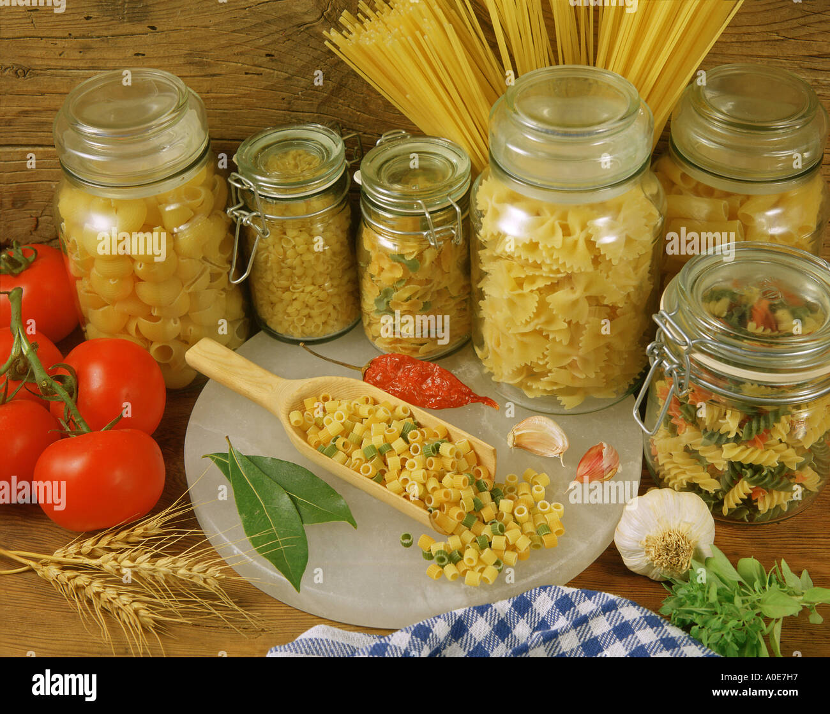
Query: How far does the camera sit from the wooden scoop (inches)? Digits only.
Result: 31
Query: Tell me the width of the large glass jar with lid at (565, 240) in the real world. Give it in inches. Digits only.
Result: 4
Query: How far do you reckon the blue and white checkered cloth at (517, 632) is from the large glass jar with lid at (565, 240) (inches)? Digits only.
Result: 8
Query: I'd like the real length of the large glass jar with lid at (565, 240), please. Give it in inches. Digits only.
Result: 8
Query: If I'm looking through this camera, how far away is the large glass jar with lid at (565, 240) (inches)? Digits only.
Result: 28
